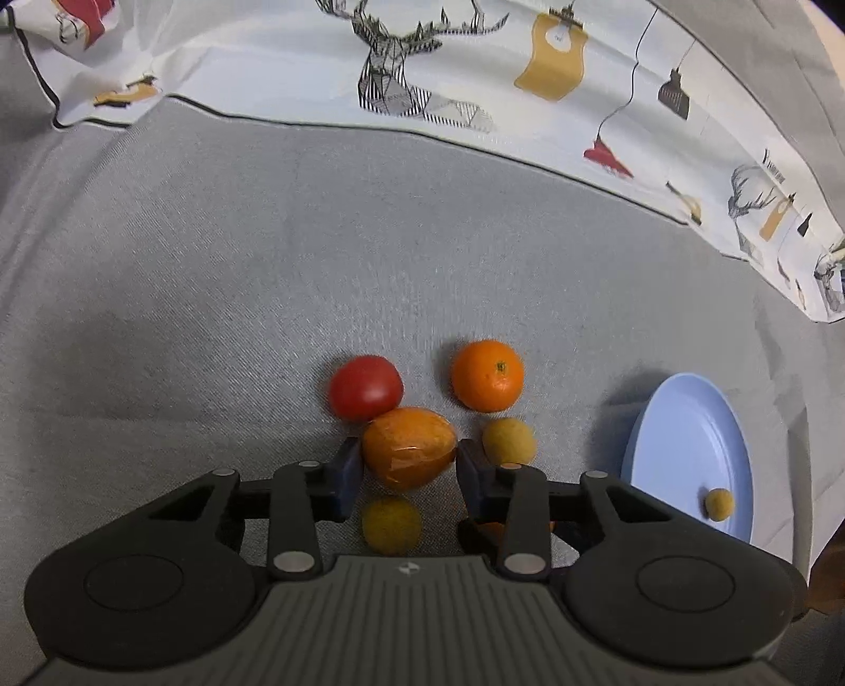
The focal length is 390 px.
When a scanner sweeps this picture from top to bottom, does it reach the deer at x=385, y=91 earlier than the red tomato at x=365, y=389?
yes

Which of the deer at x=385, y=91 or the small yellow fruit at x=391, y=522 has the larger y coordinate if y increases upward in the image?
the deer

